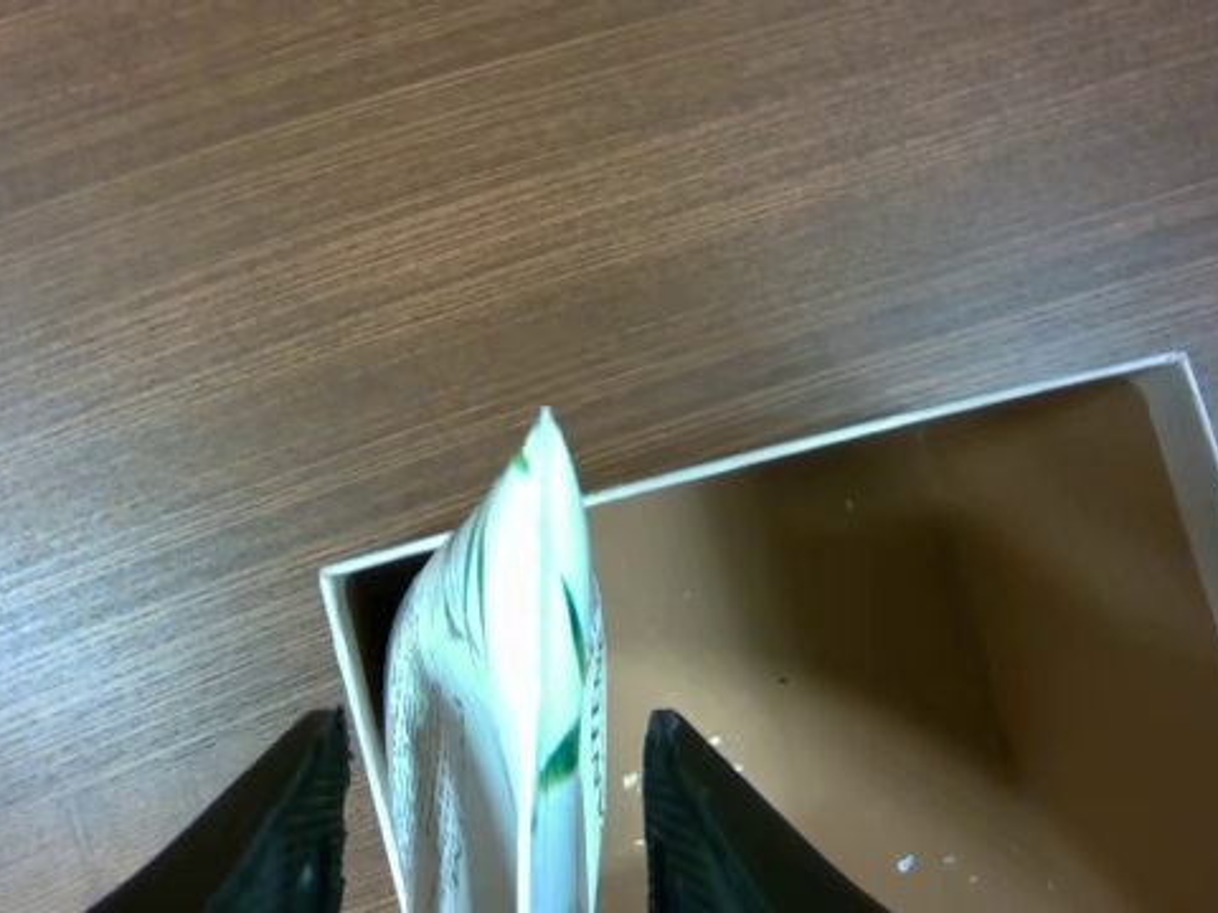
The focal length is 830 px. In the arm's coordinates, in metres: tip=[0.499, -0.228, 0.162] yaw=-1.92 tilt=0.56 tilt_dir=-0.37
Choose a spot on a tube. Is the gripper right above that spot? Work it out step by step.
Tube: at (501, 632)
Going straight down, the gripper lands at: (493, 750)
Offset right in the picture ~ 0.000 m
Offset up in the picture ~ 0.015 m
Picture right, in the arm's axes = (cos(yaw), sin(yaw)) = (cos(-1.92), sin(-1.92)) = (-0.342, -0.940)
Picture up, in the arm's axes = (-sin(yaw), cos(yaw)) = (0.940, -0.342)
Move = offset right * picture right + offset up * picture up = 0.000 * (-0.342, -0.940) + 0.015 * (0.940, -0.342) = (0.014, -0.005) m
New position = tip + move = (0.499, -0.228) + (0.014, -0.005) = (0.513, -0.233) m
Length of the move = sqrt(0.014**2 + (-0.005)**2) = 0.015 m
Lined up (within 0.02 m)? 0.015 < 0.02, so yes
